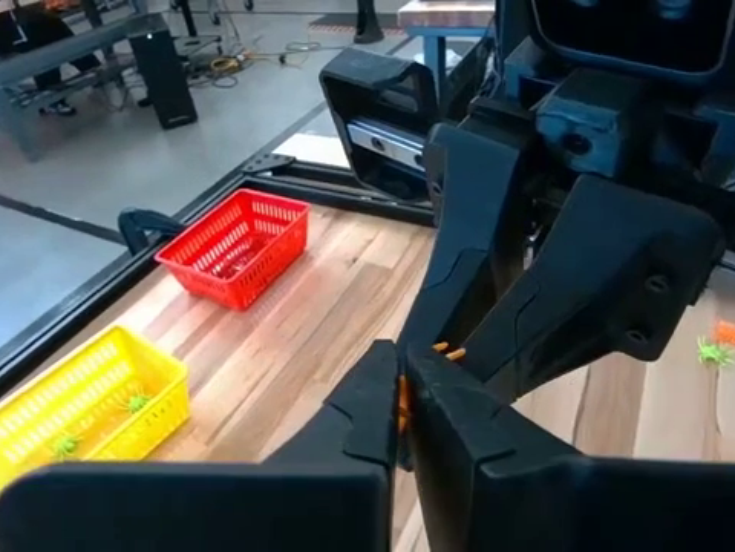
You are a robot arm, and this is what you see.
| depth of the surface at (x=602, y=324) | 5.0 inches. |
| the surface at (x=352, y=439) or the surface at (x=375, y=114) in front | The surface at (x=352, y=439). |
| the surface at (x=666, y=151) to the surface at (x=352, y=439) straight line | 4.2 inches. |
